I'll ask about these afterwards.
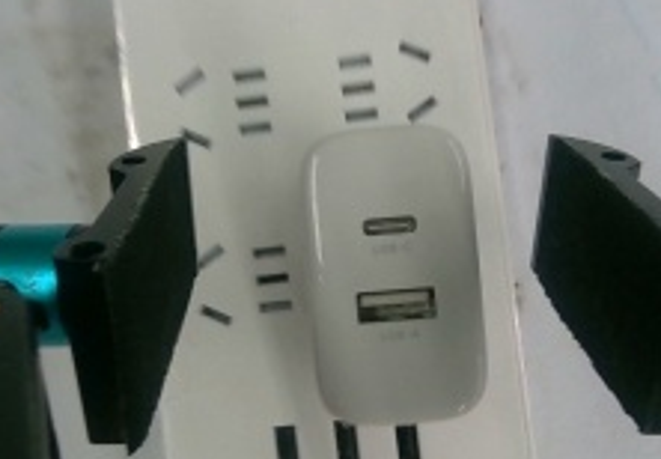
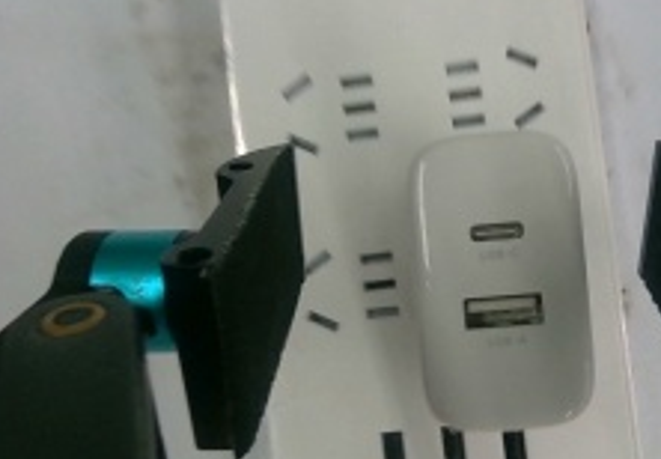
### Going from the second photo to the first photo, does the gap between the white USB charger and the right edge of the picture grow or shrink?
Grow

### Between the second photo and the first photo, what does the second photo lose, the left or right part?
Right

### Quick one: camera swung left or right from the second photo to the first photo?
Right

